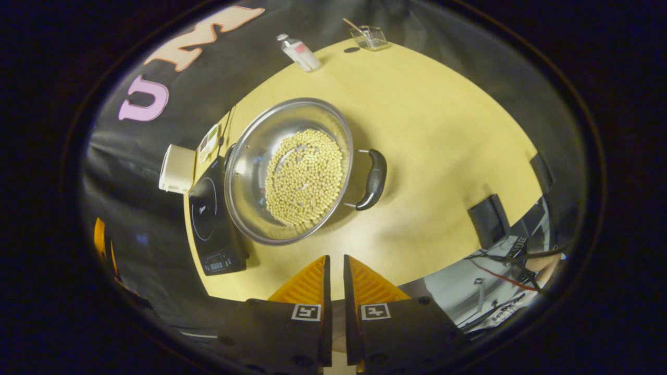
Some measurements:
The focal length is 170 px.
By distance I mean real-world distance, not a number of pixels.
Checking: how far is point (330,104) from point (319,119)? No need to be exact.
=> 64 millimetres
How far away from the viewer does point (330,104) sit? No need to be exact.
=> 226 millimetres
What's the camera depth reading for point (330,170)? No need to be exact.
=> 298 millimetres
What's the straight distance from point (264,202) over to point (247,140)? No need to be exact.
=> 160 millimetres
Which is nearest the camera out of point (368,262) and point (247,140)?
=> Point (368,262)
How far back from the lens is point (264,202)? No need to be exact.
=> 339 millimetres
